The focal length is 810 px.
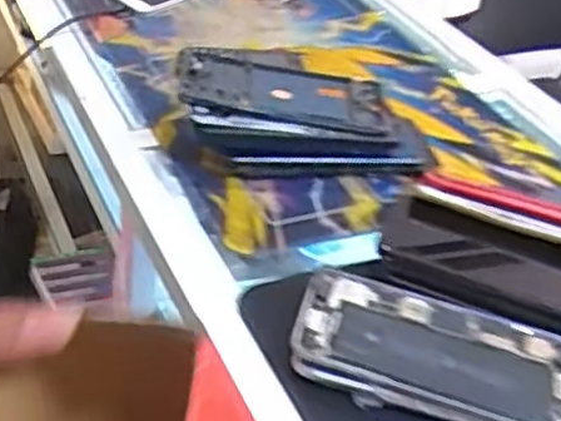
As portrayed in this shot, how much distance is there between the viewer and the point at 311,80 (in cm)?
65.6

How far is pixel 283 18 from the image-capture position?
0.841 m

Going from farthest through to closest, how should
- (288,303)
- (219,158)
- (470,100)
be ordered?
(470,100) > (219,158) > (288,303)

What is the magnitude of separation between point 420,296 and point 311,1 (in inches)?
18.06

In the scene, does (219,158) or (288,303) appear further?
(219,158)

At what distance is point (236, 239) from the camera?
555mm

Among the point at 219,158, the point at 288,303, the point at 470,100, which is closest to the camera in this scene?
the point at 288,303

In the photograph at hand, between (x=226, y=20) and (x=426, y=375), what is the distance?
1.548ft

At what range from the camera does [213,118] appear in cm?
58.9

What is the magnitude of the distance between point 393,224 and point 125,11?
371mm

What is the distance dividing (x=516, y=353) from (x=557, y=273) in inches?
3.35

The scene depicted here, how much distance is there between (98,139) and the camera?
2.097ft

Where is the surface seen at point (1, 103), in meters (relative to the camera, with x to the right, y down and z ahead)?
(-0.485, -0.189, 1.345)

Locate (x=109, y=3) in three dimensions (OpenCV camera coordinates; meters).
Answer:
(-0.171, -0.208, 0.790)

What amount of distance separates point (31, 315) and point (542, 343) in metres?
0.326

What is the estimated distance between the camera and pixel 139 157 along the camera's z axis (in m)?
0.628

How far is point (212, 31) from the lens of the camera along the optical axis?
0.786 meters

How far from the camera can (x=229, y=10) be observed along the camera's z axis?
83.7cm

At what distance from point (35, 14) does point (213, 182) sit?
444 mm

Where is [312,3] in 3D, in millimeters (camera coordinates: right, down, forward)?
(30, -221, 884)

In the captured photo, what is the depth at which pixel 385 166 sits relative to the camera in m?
0.634
